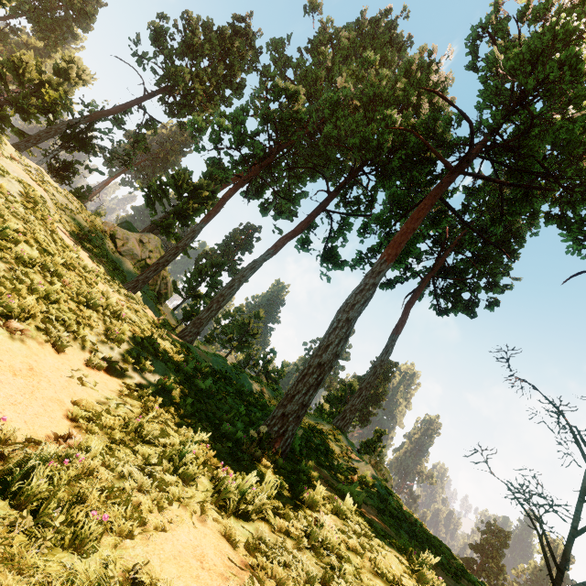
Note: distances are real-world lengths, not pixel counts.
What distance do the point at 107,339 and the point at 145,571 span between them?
6.90 m

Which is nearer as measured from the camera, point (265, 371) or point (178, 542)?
point (178, 542)

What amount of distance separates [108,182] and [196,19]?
4080cm

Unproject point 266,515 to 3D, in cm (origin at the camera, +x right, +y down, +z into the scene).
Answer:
(-41, 349, 458)

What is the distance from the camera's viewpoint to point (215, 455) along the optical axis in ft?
18.9

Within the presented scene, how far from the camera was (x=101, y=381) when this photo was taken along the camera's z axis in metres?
6.61

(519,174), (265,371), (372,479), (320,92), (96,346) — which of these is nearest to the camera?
(96,346)

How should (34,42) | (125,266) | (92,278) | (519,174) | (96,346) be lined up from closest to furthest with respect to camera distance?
(96,346) < (92,278) < (519,174) < (125,266) < (34,42)

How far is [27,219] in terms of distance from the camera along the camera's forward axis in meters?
9.06

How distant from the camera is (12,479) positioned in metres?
2.77

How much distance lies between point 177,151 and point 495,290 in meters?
66.6

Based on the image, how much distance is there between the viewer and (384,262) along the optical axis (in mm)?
10992

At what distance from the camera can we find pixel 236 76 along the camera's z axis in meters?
32.7

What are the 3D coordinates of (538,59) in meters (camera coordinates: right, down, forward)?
(11.56, -11.00, 13.78)

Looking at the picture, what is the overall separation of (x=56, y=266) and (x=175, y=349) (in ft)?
16.5

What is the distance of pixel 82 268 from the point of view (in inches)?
420

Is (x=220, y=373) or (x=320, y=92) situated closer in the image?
(x=220, y=373)

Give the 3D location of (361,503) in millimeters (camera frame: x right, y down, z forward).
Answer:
(1742, 5368, 7484)

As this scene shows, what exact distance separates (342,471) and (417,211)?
35.9ft

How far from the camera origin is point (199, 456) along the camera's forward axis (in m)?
5.07

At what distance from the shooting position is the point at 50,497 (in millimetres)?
2508

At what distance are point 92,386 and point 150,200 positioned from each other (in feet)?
85.1
